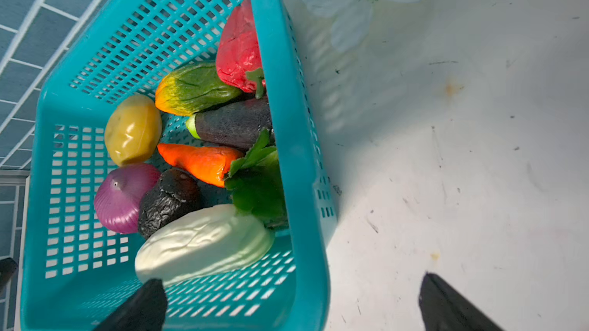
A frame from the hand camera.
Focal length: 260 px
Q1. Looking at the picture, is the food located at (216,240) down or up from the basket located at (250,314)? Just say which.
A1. up

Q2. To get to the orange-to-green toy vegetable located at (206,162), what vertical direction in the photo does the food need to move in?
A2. up

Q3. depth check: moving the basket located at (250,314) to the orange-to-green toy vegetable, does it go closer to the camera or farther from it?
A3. farther

